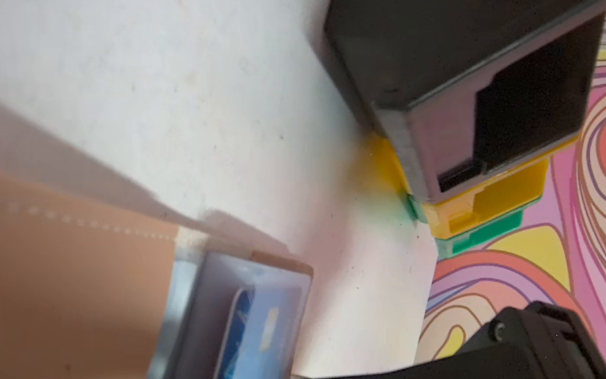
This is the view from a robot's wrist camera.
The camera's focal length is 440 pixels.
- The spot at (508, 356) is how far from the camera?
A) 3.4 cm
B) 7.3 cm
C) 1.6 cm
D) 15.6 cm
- D
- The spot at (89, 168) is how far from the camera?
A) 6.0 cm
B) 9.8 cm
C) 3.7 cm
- A
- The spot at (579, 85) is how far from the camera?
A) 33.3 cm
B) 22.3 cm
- B
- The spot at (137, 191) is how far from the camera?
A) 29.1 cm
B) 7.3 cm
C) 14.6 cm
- B
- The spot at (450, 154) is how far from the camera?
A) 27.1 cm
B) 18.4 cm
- B
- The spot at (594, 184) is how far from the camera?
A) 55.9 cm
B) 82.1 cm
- B
